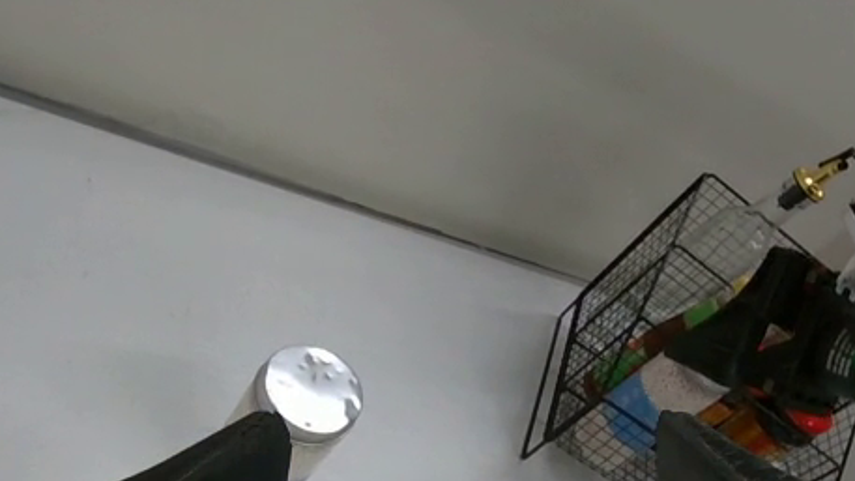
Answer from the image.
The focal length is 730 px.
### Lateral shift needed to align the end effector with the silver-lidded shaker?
9.3 centimeters to the left.

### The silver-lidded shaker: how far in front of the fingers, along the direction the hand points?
14.4 centimeters.

